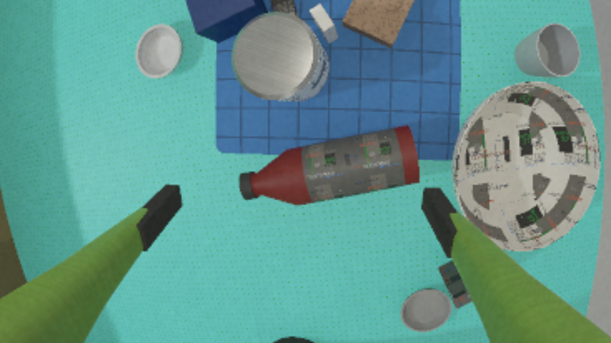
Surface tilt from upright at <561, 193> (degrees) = 27
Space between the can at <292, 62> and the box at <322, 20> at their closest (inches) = 0.3
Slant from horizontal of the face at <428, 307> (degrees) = 0
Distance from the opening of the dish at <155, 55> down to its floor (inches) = 0.7
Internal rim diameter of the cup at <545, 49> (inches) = 2.1
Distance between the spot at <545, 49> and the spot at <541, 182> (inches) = 6.2
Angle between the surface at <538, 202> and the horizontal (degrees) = 53
